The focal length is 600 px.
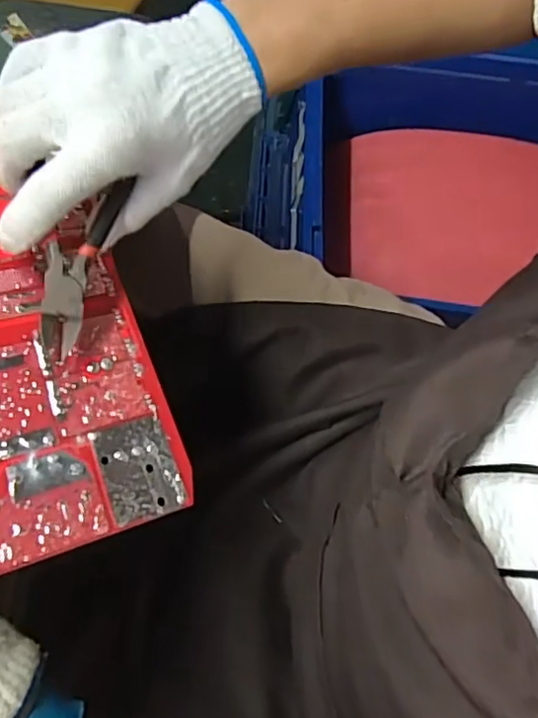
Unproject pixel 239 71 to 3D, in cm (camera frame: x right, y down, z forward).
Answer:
(-1.4, -13.7, 26.8)

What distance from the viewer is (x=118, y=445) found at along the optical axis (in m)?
0.283

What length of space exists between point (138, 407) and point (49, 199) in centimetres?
10.8

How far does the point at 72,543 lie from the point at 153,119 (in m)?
0.185

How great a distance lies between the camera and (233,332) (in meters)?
0.482

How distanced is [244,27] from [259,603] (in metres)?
0.364

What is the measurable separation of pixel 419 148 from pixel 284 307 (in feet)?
1.552

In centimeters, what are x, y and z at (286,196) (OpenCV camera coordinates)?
(2.1, -22.6, 81.0)

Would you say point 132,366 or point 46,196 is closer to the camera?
point 46,196

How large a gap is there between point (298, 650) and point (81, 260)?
11.72 inches

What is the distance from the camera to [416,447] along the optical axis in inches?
9.93

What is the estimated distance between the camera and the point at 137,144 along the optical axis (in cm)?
25.4

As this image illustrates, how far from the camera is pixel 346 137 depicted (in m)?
0.850

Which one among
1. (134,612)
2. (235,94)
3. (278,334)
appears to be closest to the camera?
(235,94)

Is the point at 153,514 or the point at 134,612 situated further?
the point at 134,612

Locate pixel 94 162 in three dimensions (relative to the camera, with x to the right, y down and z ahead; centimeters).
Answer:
(-7.8, -8.8, 25.0)

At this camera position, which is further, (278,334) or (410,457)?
(278,334)

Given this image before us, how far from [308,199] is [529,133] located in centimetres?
38.8

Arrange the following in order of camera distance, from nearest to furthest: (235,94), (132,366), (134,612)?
(235,94)
(132,366)
(134,612)

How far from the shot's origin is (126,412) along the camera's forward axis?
29.0 centimetres

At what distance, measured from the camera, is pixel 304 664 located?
0.437m

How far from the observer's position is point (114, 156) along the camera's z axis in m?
0.252

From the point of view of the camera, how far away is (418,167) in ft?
2.716
